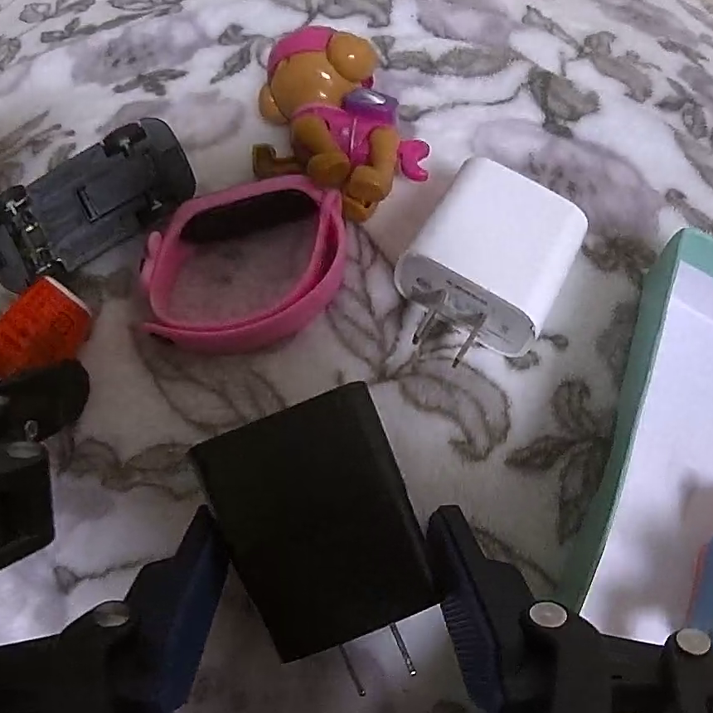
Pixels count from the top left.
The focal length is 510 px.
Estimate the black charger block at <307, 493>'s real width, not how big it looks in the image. 3.9 centimeters
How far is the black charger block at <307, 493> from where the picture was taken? 10.3 centimeters
